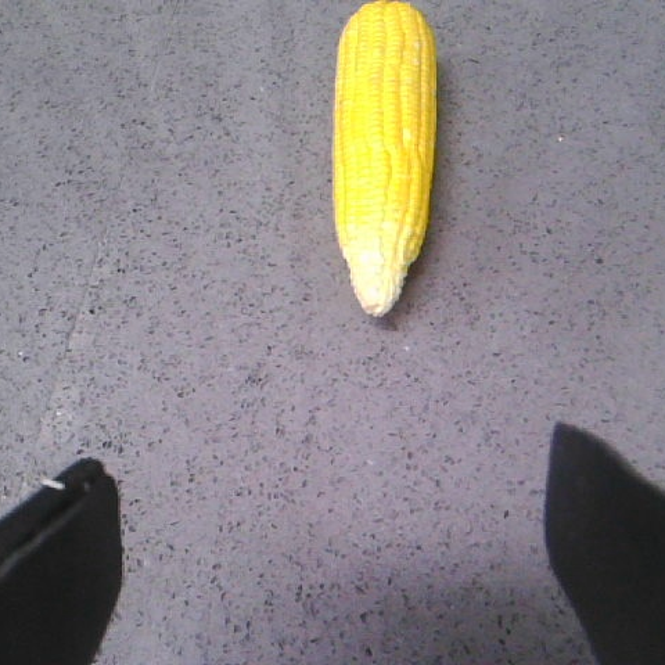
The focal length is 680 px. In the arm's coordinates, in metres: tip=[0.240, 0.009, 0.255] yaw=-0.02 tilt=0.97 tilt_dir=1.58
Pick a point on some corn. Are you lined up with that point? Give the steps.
Corn: at (385, 83)
Where the gripper would land, going straight down: (357, 651)
Gap right in the image: about 0.022 m
Gap up in the image: about 0.233 m
Image right, in the arm's axes = (cos(yaw), sin(yaw)) = (cos(-0.02), sin(-0.02)) = (1.000, -0.020)
Image up, in the arm's axes = (-sin(yaw), cos(yaw)) = (0.020, 1.000)
Move = gap right * image right + gap up * image up = 0.022 * (1.000, -0.020) + 0.233 * (0.020, 1.000) = (0.027, 0.233) m
Goal = tip + move = (0.240, 0.009) + (0.027, 0.233) = (0.267, 0.242) m
Distance to move = sqrt(0.027^2 + 0.233^2) = 0.235 m
Lined up (within 0.02 m)? 0.235 >= 0.02, so no
